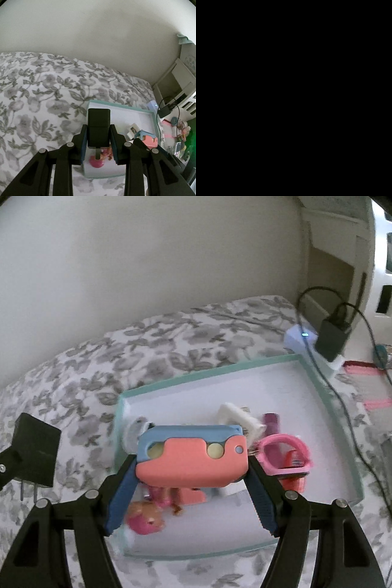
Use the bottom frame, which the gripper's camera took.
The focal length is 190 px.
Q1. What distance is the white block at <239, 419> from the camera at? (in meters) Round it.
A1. approximately 0.19 m

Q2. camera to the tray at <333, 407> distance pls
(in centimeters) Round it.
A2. approximately 20 cm

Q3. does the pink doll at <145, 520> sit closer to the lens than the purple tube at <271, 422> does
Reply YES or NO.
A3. YES

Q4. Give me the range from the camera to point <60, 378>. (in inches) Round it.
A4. approximately 15 in

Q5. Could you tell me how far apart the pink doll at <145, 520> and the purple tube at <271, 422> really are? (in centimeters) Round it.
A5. approximately 19 cm

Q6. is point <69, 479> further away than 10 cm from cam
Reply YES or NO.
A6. YES

